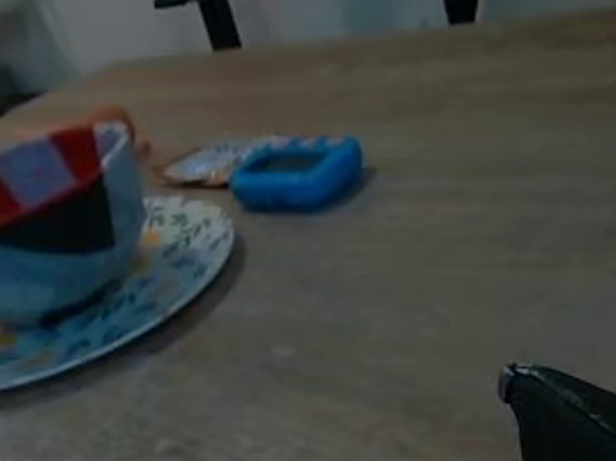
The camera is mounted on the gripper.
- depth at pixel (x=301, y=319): 37.7 centimeters
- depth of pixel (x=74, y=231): 39.1 centimeters
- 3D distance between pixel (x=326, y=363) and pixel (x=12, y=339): 16.0 centimeters
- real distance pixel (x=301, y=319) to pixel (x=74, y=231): 10.3 centimeters
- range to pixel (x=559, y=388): 10.2 centimeters
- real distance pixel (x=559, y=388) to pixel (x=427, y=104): 47.1 centimeters
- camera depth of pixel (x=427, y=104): 56.2 centimeters
